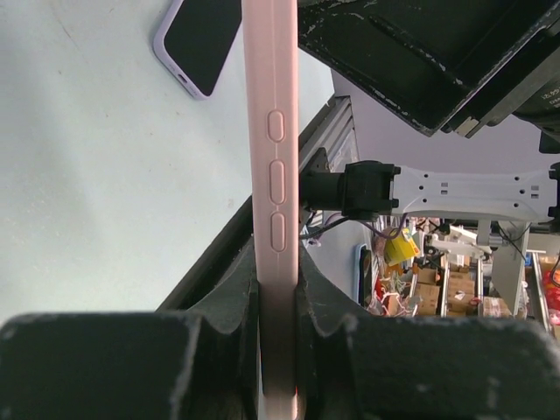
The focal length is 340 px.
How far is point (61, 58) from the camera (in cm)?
22.8
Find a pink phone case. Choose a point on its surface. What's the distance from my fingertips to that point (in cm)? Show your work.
Where the fingertips would meet: at (278, 253), depth ≈ 14.9 cm
Pink phone case: at (269, 19), depth ≈ 7.4 cm
Ahead = object depth - fingertip depth = 7.4 - 14.9 = -7.5 cm
Right of the fingertips ≈ -0.1 cm
Down from the fingertips ≈ -6.0 cm
Total distance = √(ahead² + right² + down²) = √((-7.5)² + (-0.1)² + (-6.0)²) = 9.6 cm
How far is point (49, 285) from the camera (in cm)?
22.7
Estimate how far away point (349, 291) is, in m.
0.826
